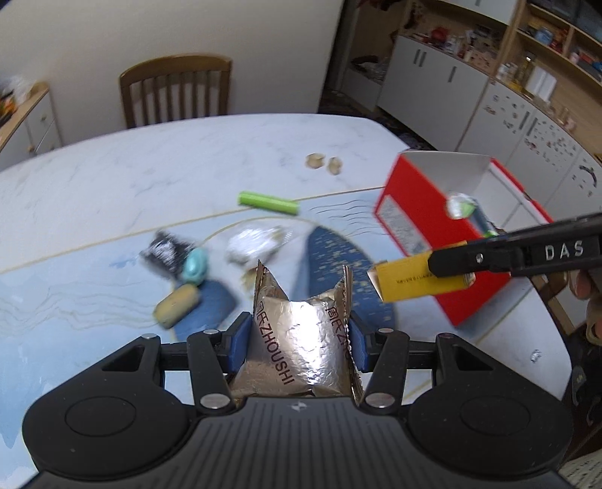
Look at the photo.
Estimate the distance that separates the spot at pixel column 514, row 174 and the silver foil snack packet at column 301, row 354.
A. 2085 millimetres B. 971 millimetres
A
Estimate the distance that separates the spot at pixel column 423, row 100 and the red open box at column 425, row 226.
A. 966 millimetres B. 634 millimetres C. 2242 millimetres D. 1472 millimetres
C
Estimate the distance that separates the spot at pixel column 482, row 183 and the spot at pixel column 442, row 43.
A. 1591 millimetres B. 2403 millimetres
B
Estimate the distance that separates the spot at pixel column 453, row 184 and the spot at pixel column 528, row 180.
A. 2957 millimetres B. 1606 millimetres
B
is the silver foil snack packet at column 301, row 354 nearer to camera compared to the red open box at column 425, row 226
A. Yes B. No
A
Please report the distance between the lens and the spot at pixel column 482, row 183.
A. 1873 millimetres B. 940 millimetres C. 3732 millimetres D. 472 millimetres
D
